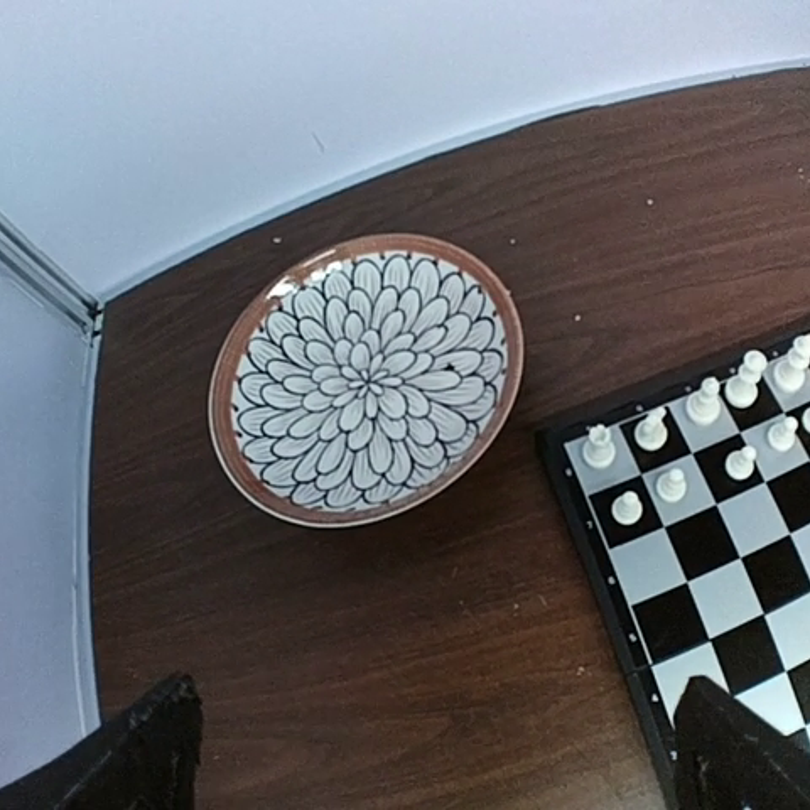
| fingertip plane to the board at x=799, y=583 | 5.0 in |
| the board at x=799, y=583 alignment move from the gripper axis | 7.3 in right, 3.5 in down |
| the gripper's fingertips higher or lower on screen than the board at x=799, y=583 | lower |
